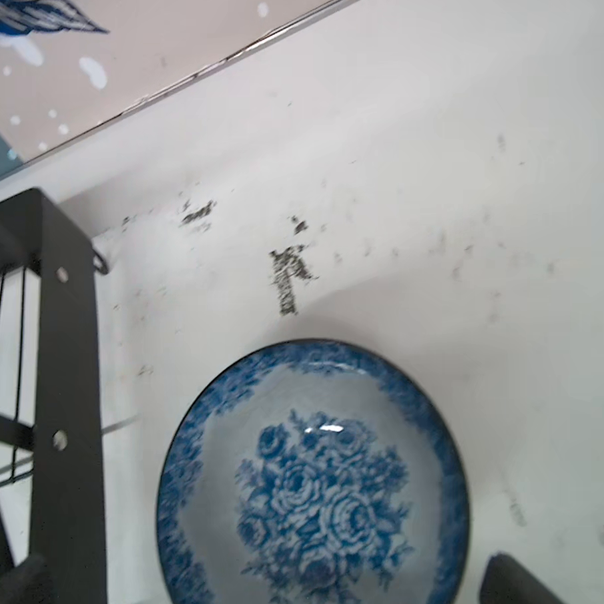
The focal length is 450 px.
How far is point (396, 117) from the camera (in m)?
0.307
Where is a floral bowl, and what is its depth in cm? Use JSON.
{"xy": [313, 516], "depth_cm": 21.3}
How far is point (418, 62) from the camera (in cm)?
32.3
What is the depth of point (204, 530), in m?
0.199
